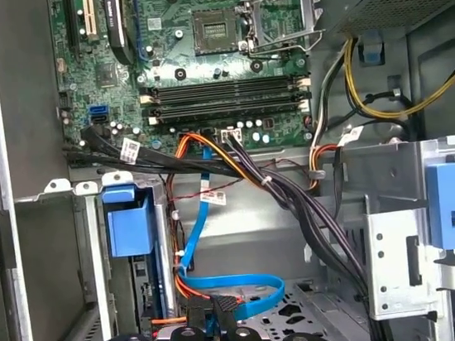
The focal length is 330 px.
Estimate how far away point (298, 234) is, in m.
0.345
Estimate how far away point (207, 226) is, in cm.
34.5
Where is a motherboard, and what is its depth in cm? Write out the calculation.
Pixel: (158, 63)
Edge pixels: (56, 67), (307, 67)
Span in the image = 307 − 56 = 251 px
Actual span ≈ 24.5 cm
Distance = focal length × actual span ÷ span in the image = 330 × 24.5 ÷ 251 = 32.2 cm
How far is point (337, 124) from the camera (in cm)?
33.0
